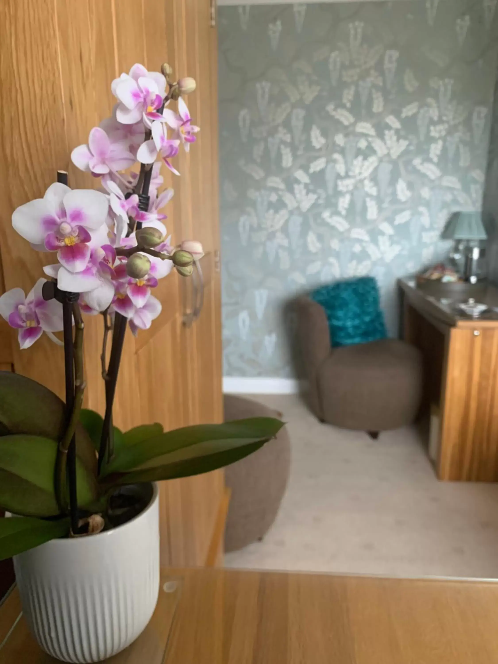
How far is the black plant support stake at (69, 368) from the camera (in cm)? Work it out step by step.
Edge pixels: (57, 173), (76, 534)
Physical size ≈ 31.2 cm
Apparent size = sqrt((76 - 57)^2 + (534 - 173)^2) = 361 px
Focal length ≈ 550 px
Depth = focal length * physical size / apparent size = 550 * 31.2 / 361 = 47.5 cm
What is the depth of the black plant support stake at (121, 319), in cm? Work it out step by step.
Edge pixels: (143, 165), (98, 468)
Physical size ≈ 28.6 cm
Apparent size = sqrt((143 - 98)^2 + (468 - 165)^2) = 306 px
Depth = focal length * physical size / apparent size = 550 * 28.6 / 306 = 51.4 cm
